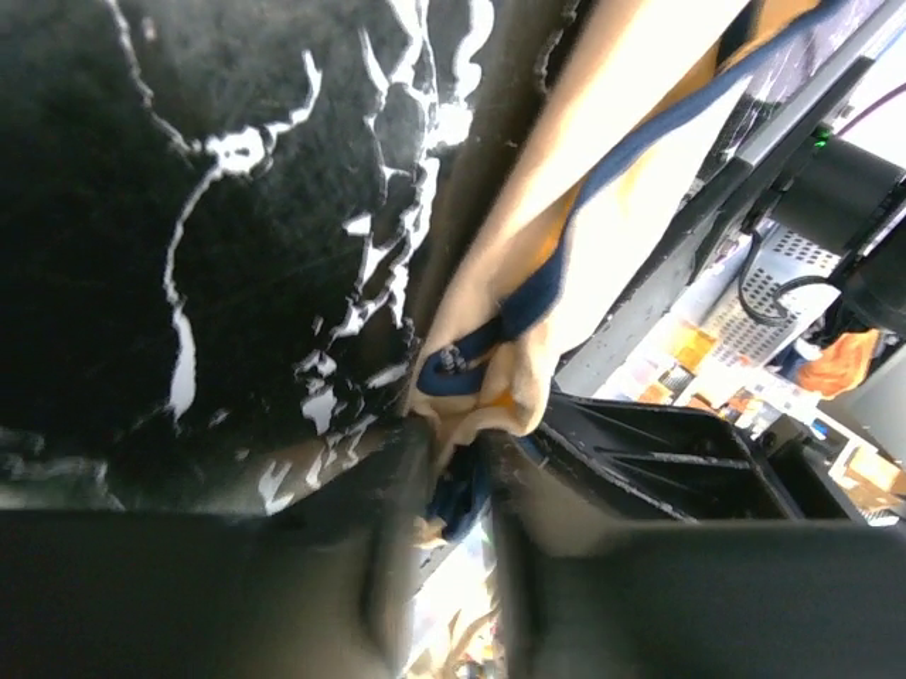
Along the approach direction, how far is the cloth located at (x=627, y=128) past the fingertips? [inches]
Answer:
The cloth located at (x=627, y=128): 0.9 inches.
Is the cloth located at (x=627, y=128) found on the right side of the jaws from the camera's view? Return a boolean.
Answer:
true
